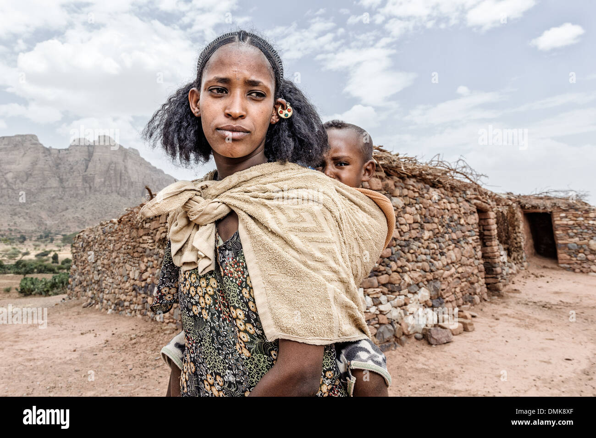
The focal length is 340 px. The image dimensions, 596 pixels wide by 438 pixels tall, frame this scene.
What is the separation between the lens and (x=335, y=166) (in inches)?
86.8

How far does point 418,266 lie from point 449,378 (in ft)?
6.69

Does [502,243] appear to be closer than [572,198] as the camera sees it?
Yes

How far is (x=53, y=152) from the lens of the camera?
74000mm

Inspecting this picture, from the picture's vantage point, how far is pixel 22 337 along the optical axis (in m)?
7.16

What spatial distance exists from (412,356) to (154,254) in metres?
5.64

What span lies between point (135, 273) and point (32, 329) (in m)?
2.61

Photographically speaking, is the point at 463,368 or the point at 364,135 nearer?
the point at 364,135

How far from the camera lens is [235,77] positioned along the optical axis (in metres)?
1.00

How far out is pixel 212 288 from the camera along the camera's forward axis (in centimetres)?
100

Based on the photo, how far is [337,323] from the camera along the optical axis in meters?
0.82

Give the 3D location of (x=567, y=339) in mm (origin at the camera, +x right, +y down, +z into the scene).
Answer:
(4662, 2075, 5824)

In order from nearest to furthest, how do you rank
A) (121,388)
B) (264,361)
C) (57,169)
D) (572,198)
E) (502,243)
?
1. (264,361)
2. (121,388)
3. (502,243)
4. (572,198)
5. (57,169)

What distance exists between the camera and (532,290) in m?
9.63

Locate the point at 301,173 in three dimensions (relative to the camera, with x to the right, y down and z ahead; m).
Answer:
(0.01, -0.14, 1.01)

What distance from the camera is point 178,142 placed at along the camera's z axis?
1.33m

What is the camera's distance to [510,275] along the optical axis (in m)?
10.6

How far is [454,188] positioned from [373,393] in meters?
7.74

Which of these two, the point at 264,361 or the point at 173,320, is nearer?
the point at 264,361

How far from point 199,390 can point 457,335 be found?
583cm

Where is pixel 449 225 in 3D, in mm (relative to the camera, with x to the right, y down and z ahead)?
(3267, 139, 7289)

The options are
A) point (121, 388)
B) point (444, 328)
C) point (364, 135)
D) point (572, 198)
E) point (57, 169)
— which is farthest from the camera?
point (57, 169)

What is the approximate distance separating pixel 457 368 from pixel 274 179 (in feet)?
15.9
